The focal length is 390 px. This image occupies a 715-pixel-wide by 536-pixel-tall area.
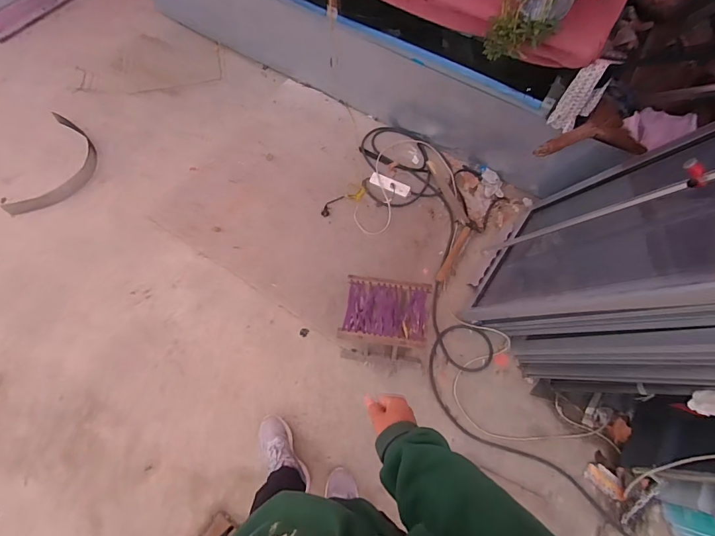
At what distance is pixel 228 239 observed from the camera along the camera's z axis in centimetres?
165.9

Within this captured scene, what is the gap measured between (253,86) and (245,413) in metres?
1.579

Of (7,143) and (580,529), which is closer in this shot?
(580,529)

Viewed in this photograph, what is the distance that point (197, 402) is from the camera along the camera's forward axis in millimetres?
1451

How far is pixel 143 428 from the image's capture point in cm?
142.3

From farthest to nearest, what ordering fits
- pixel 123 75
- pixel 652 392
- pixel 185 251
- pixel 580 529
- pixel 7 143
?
pixel 123 75, pixel 7 143, pixel 185 251, pixel 580 529, pixel 652 392

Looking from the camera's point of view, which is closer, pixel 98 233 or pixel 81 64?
pixel 98 233

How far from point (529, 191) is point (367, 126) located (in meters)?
0.842

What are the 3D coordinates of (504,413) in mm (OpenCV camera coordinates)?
(537, 526, 1438)

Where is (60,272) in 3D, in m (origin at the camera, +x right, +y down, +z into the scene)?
(-1.197, 0.015, 1.626)

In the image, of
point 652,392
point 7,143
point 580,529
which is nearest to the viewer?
point 652,392

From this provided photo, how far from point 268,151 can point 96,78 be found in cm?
100.3

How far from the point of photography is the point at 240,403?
146.0 centimetres

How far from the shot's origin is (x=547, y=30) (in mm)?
1127

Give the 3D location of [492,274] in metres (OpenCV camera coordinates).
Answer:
(0.559, 0.024, 1.608)

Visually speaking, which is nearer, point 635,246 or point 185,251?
point 635,246

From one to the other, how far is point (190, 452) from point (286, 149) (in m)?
1.314

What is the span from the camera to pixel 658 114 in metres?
1.768

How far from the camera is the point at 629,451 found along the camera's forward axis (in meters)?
1.452

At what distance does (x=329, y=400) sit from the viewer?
1451 mm

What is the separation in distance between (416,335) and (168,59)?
6.386ft

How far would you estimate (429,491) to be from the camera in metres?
0.480

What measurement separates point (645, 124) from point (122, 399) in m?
2.505
